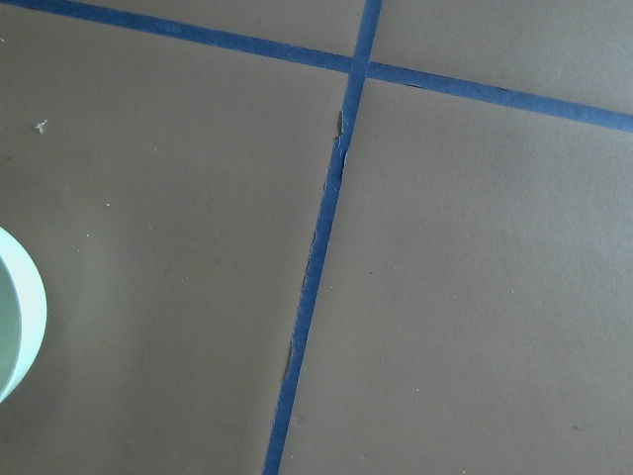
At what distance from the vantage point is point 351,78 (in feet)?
0.933

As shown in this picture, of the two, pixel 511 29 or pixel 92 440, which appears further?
pixel 92 440

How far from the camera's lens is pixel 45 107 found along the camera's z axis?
0.293 m

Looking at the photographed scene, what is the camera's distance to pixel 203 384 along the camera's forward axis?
299 mm

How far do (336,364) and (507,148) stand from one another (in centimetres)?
17.3

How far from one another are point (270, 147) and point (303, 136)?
0.022 meters

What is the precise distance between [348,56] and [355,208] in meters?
0.094

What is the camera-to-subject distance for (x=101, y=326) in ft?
0.984

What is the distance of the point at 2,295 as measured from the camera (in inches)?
11.53

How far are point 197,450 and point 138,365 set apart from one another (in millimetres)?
68

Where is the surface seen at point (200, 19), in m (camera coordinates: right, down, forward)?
(-0.073, -0.136, 0.286)

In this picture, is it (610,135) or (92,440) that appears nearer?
(610,135)

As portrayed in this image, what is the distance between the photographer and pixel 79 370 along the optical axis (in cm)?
30.2

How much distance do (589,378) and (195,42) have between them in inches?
12.91

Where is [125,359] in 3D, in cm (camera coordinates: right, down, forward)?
(-12.7, 8.1, 30.0)

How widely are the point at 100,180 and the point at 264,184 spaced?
0.106m

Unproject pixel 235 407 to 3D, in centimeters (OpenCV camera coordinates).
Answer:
(-5.4, 11.2, 29.9)

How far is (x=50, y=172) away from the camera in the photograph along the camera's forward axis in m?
0.295

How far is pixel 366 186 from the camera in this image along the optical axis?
0.288 metres

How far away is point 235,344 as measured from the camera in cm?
29.7
